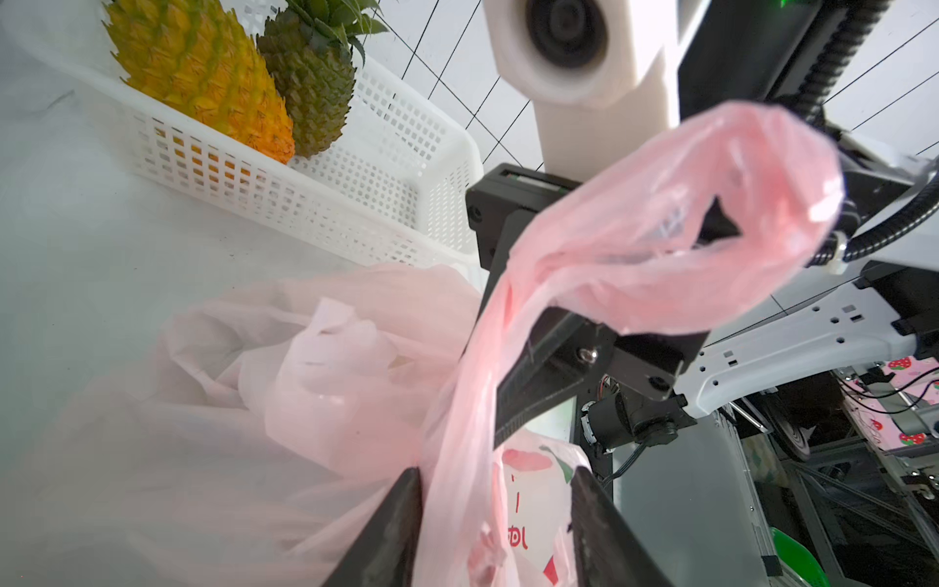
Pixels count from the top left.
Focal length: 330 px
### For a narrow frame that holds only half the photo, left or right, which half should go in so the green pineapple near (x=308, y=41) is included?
left

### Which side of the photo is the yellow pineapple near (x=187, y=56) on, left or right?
left

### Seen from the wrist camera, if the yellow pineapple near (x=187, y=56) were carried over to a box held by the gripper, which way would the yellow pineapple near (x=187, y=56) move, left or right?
right

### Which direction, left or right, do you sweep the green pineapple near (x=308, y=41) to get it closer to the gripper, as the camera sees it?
right

